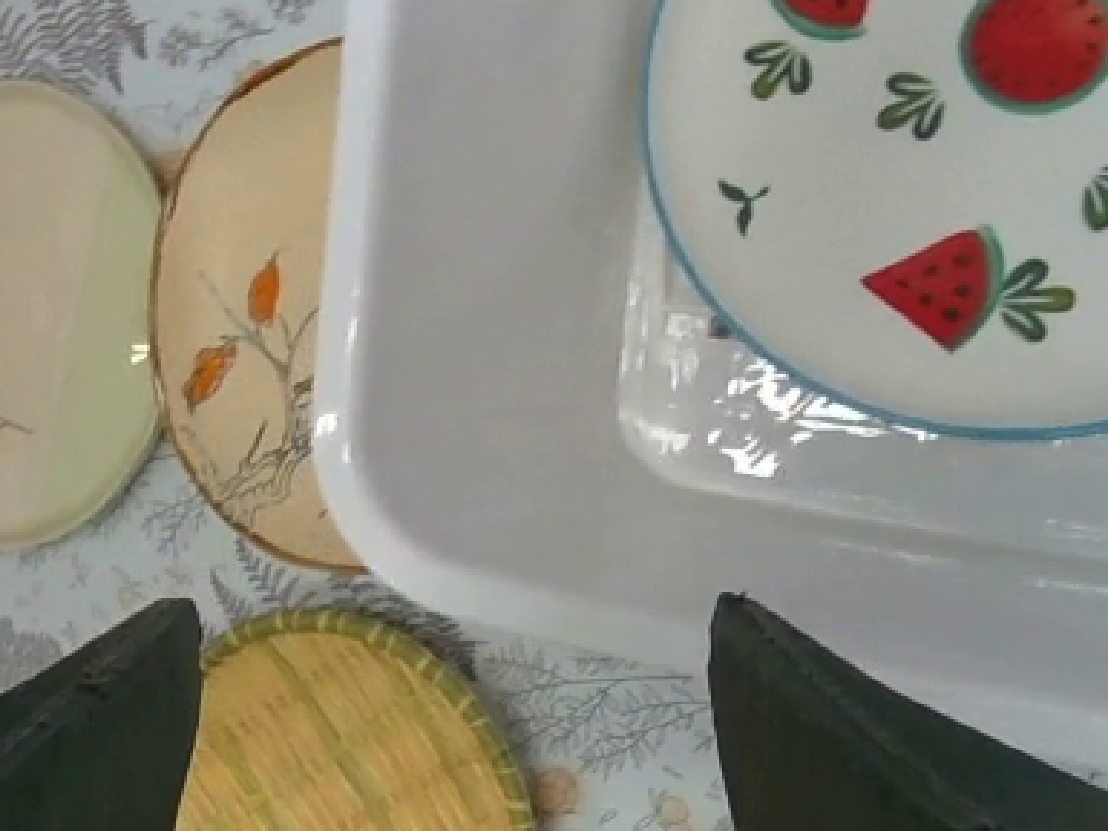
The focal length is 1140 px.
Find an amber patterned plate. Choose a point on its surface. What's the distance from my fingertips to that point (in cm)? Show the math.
Where the fingertips would meet: at (453, 621), depth ≈ 14.9 cm
Amber patterned plate: at (237, 297), depth ≈ 45.5 cm
Ahead = object depth − fingertip depth = 45.5 − 14.9 = 30.6 cm
Right of the fingertips ≈ -9.0 cm
Down from the fingertips ≈ -9.1 cm
Total distance = √(ahead² + right² + down²) = √(30.6² + (-9.0)² + (-9.1)²) = 33.2 cm
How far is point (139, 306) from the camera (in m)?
0.488
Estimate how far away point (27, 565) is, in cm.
52.6
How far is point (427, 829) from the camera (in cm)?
42.8
